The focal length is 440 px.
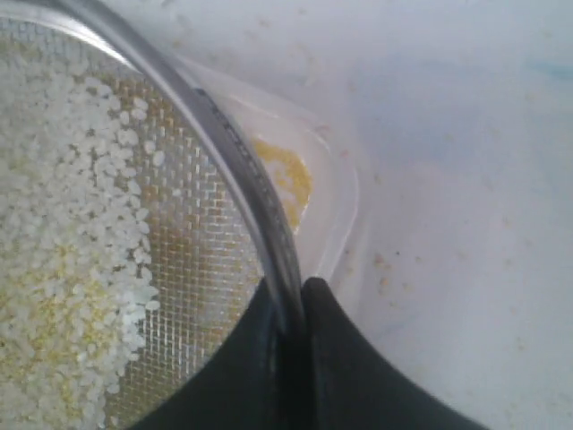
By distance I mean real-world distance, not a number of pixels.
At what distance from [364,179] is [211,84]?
65 mm

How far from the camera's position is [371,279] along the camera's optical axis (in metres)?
0.173

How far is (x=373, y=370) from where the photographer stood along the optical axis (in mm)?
73

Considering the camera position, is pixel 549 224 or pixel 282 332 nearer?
pixel 282 332

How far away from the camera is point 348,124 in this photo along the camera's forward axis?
0.516 ft

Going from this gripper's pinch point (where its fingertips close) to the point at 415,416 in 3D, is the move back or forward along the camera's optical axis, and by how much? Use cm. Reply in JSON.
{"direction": "back", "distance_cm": 6.1}

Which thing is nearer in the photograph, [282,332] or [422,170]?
[282,332]

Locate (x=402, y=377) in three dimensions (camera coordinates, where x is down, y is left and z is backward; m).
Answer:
(0.029, -0.019, -0.071)

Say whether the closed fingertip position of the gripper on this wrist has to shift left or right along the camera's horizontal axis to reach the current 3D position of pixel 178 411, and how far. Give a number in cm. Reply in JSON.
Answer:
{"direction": "left", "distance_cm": 1.7}

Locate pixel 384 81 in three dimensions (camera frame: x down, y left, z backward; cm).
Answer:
(-4.0, -3.5, -15.4)

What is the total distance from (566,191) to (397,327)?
79 millimetres

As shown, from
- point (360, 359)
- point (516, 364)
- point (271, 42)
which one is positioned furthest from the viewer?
point (516, 364)

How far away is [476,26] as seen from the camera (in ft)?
0.485

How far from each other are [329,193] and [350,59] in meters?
0.048

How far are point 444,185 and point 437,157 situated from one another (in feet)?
0.036

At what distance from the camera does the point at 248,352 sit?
0.081 metres

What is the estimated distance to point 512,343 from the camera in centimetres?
17.3

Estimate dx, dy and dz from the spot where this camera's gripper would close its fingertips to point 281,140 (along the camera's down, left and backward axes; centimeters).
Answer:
(-5.4, 0.3, -4.2)

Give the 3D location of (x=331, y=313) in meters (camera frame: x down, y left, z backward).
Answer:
(0.025, -0.010, -0.094)

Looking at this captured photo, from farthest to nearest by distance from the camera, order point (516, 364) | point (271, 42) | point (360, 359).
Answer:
point (516, 364), point (271, 42), point (360, 359)

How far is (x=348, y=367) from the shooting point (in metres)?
0.074

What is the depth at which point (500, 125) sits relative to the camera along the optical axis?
15.4 centimetres

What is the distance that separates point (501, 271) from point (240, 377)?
0.129 metres

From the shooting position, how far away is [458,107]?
15.4cm

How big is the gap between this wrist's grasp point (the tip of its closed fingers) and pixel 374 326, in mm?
70

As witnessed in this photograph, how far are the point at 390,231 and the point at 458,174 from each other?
0.105ft

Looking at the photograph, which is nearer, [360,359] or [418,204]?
[360,359]
